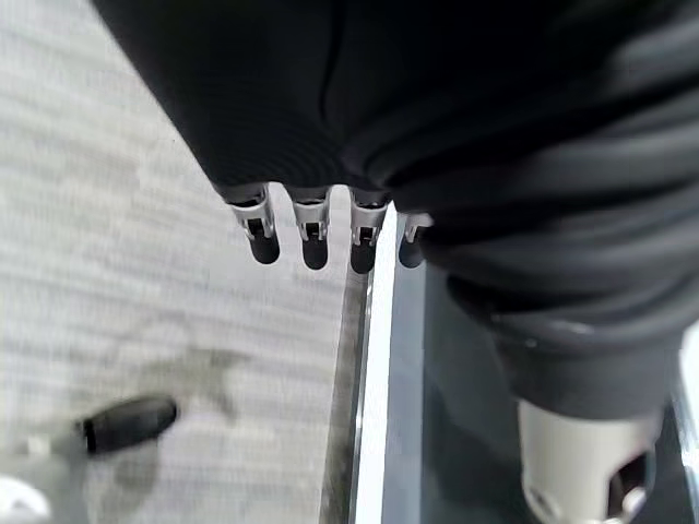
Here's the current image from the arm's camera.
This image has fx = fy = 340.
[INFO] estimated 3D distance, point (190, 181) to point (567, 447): 69.8 cm
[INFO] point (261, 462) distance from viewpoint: 60.7 cm
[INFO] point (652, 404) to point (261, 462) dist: 65.1 cm
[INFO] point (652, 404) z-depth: 7.5 cm
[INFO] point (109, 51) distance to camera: 62.6 cm
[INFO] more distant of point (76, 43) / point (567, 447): Point (76, 43)
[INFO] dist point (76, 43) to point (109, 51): 5.2 cm
